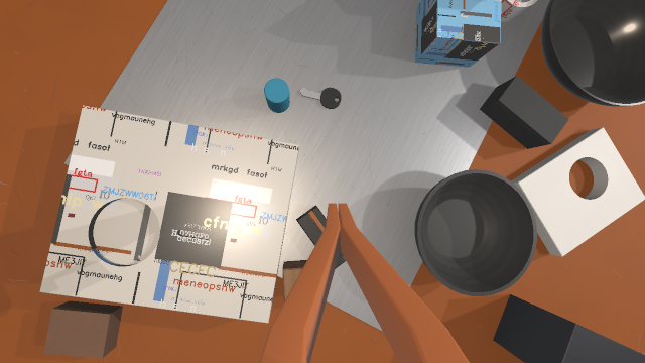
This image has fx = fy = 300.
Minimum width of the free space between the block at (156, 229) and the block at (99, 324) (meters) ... 0.015
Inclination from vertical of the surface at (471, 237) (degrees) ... 90
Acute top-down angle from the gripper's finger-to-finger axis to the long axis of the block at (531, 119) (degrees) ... 39
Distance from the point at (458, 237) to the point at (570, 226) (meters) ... 0.102
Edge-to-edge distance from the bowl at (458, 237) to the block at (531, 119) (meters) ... 0.054
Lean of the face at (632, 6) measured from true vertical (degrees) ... 41
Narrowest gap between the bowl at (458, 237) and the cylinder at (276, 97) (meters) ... 0.134
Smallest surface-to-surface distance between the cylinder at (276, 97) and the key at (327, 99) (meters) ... 0.011
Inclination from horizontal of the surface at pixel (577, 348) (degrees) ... 0
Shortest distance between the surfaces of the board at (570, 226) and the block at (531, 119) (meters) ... 0.017
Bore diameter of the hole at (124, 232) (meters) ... 0.049
